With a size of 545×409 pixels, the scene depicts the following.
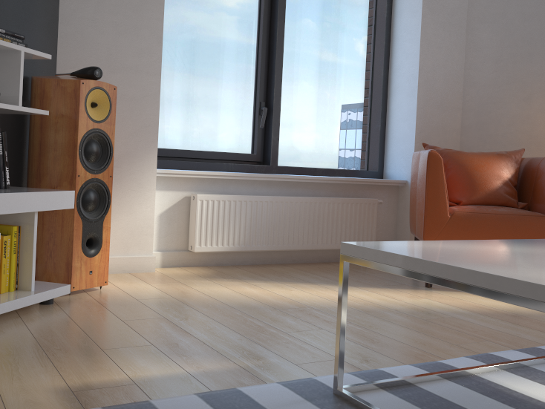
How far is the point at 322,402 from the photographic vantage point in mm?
1815

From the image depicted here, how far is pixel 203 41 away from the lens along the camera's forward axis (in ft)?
14.5

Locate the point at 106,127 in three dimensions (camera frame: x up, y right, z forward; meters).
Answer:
(0.37, -0.80, 3.18)

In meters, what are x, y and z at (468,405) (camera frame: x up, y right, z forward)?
(-0.56, 0.54, 1.85)

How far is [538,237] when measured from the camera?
3715 mm

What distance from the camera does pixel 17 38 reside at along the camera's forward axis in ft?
9.13

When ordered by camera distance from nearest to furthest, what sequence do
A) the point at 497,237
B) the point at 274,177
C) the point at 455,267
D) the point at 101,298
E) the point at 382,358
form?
the point at 455,267 < the point at 382,358 < the point at 101,298 < the point at 497,237 < the point at 274,177

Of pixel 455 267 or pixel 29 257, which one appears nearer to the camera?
pixel 455 267

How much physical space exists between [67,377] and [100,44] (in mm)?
2206

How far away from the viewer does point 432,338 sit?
2.63 metres

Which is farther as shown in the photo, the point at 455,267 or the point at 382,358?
the point at 382,358

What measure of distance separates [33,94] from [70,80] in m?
0.27

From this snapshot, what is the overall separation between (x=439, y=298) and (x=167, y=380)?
1.92 meters

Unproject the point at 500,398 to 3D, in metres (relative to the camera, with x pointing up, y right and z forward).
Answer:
(-0.56, 0.66, 1.91)

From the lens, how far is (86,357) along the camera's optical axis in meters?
2.16

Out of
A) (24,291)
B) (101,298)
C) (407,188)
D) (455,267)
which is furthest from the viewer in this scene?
(407,188)

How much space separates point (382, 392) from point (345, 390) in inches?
4.8

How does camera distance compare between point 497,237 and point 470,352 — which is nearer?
point 470,352

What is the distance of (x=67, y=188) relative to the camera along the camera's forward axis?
10.0 ft

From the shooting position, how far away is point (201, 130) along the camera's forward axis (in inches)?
176

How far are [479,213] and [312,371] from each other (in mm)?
1990

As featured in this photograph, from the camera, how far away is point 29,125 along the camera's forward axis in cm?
325

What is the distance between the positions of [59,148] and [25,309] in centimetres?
76
